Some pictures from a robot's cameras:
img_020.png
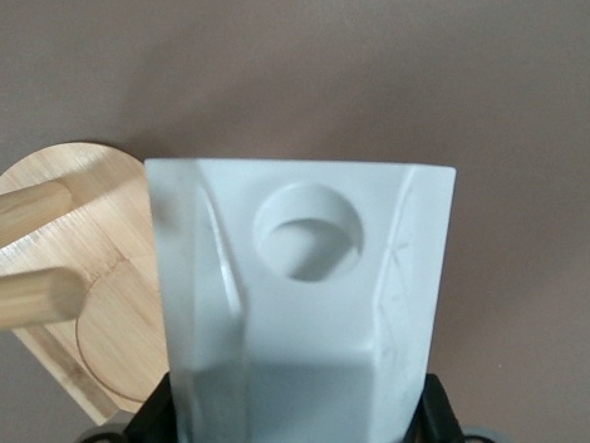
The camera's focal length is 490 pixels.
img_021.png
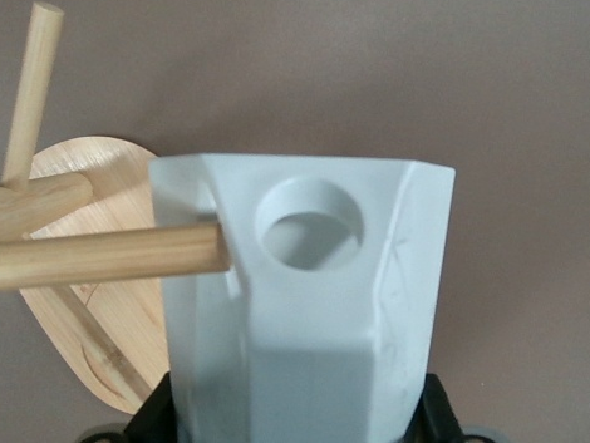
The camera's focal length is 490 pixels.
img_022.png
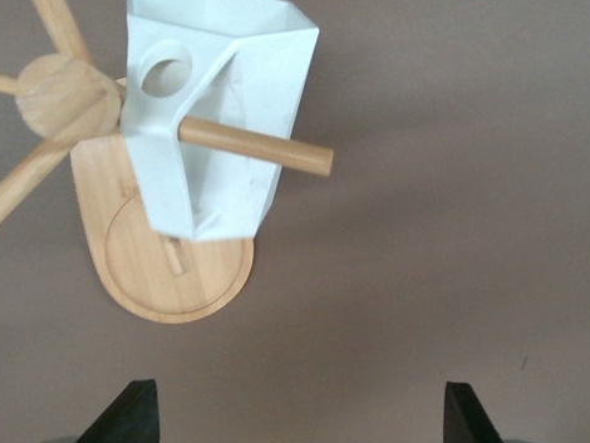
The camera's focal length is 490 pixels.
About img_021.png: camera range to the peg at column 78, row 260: 10.0 centimeters
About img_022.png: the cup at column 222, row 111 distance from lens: 19.1 centimeters
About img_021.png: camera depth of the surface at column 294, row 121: 38.7 centimeters
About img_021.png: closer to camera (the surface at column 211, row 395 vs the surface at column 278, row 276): the surface at column 278, row 276
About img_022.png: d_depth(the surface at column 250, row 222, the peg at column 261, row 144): 7.0 centimeters
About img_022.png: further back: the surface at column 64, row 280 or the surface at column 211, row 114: the surface at column 64, row 280
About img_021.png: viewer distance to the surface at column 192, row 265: 12.8 centimeters
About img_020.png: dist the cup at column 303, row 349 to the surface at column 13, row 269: 28.3 centimeters
